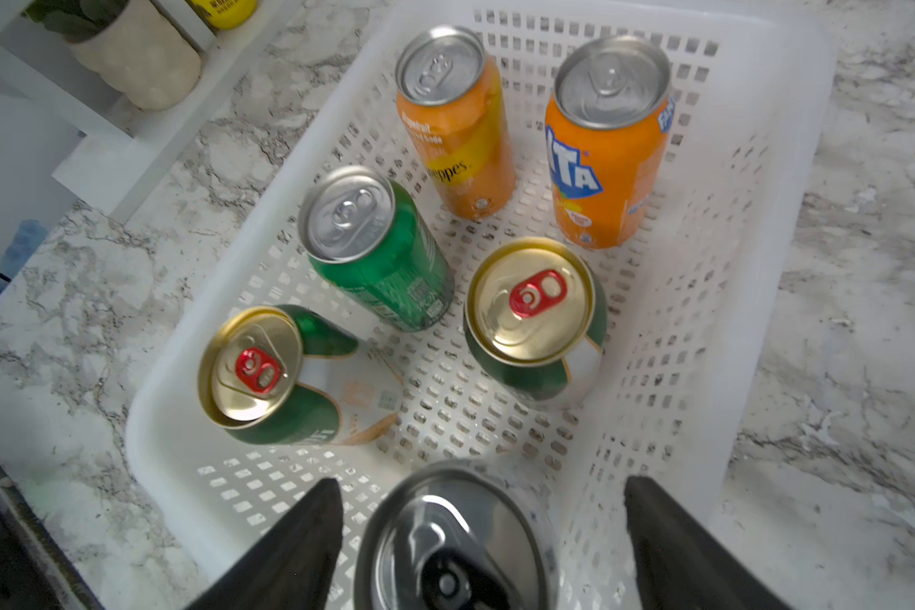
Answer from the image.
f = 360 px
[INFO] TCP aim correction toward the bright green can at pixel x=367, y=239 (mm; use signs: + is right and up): (-55, 33)
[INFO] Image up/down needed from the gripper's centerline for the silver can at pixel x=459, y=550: down
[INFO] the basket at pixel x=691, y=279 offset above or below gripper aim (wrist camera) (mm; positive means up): 8
